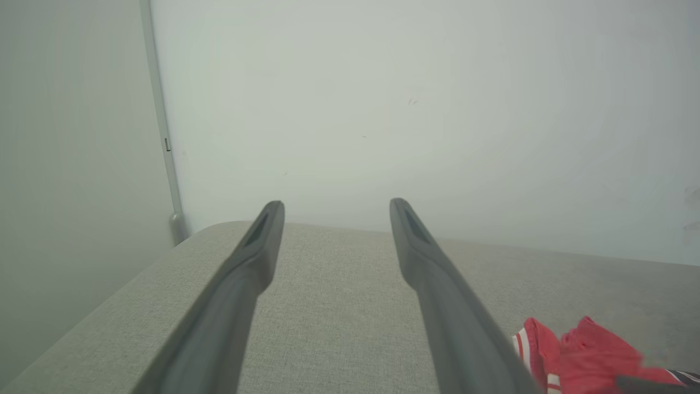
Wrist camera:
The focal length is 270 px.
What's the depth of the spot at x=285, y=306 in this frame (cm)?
32.3 centimeters.
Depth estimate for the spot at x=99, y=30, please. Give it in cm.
51.3 centimeters.
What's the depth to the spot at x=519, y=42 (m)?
0.566 meters.
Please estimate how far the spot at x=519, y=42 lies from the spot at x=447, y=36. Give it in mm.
154 millimeters.
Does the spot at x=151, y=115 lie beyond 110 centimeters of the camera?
No.
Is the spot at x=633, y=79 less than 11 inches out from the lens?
No.
